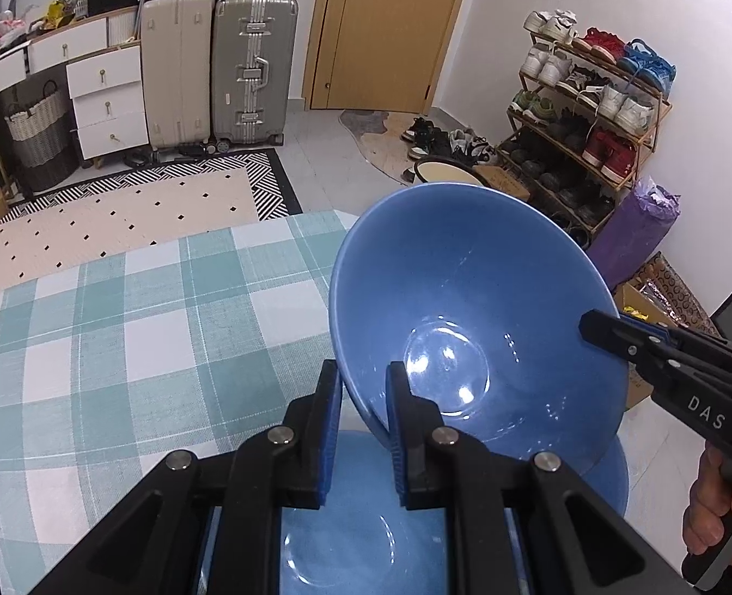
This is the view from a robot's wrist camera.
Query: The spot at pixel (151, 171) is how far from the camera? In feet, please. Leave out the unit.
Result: 5
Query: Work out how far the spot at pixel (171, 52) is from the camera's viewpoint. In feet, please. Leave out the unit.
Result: 4
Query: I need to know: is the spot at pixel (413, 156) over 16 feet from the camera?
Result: no
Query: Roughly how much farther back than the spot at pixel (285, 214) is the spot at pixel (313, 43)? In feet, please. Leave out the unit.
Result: 2
